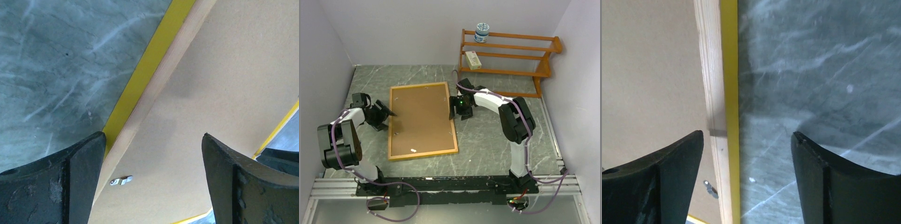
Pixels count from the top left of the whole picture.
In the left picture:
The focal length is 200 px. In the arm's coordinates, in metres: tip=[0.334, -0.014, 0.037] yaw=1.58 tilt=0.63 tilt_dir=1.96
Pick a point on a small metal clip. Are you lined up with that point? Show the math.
Small metal clip: pixel (121, 180)
Spot straight below the gripper: (141, 124)
Gap right in the picture ≈ -0.024 m
Gap up in the picture ≈ -0.069 m
Picture right, in the arm's axes = (cos(yaw), sin(yaw)) = (cos(1.58), sin(1.58)) = (-0.009, 1.000)
Picture up, in the arm's axes = (-sin(yaw), cos(yaw)) = (-1.000, -0.009)
Move = gap right · picture right + gap up · picture up = -0.024 · (-0.009, 1.000) + (-0.069) · (-1.000, -0.009) = (0.069, -0.023) m
Goal = tip + move = (0.334, -0.014) + (0.069, -0.023) = (0.403, -0.037) m
Distance to move = √(0.069² + (-0.023)²) = 0.073 m
Lined up (within 0.02 m)? 0.073 ≥ 0.02, so no
